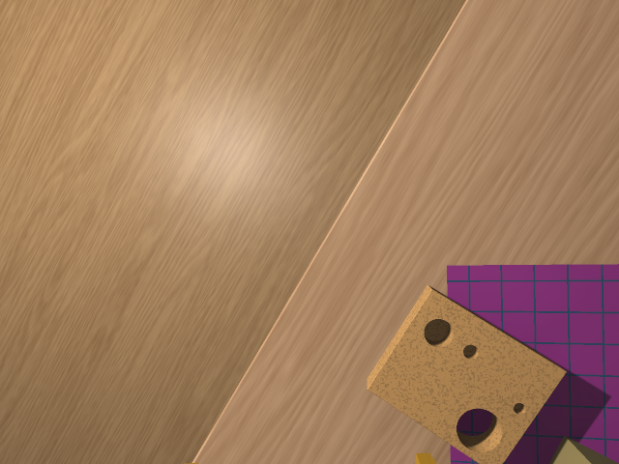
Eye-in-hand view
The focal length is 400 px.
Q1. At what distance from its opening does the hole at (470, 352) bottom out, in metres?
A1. 0.01

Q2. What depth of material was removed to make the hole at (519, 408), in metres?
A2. 0.01

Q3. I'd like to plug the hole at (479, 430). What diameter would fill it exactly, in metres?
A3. 0.04

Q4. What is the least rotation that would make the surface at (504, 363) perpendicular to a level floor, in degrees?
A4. 90

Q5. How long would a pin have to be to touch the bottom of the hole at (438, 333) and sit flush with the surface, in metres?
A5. 0.02

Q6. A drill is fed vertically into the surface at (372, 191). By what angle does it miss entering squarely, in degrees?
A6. 0

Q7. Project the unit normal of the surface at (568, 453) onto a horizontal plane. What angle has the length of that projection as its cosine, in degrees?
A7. 0

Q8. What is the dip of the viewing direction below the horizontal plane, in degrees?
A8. 82

